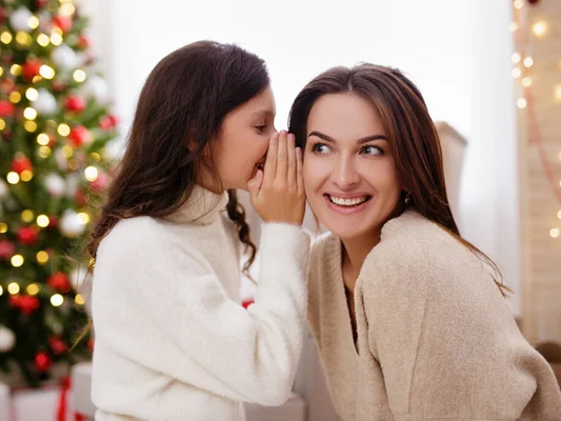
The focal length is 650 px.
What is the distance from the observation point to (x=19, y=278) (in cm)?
290

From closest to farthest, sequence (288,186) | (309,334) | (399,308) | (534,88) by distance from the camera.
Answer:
(399,308)
(288,186)
(309,334)
(534,88)

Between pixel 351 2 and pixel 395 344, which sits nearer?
pixel 395 344

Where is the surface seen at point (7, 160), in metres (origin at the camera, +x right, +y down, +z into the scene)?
(-1.20, -0.22, 2.89)

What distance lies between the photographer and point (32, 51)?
2916 millimetres

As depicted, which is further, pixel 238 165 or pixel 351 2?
pixel 351 2

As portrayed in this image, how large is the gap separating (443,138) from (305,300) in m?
1.40

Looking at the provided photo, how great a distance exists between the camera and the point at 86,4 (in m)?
3.87

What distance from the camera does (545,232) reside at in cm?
290

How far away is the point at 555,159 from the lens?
9.36 ft

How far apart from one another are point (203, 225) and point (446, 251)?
536 mm

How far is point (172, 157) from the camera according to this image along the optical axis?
4.36 feet

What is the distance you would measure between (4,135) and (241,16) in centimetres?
144

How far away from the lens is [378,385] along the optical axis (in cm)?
112

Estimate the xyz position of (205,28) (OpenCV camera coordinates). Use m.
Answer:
(-0.42, -1.03, 3.70)

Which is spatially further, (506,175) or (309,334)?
(506,175)

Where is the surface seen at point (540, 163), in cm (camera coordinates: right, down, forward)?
(114, -21, 287)

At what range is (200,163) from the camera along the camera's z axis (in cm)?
138

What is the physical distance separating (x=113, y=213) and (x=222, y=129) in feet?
0.92

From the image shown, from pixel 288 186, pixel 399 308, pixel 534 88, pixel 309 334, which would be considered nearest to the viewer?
pixel 399 308

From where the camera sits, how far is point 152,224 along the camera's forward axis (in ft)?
4.15

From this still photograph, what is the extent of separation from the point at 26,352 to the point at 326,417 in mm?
1706

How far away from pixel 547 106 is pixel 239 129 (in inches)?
77.7
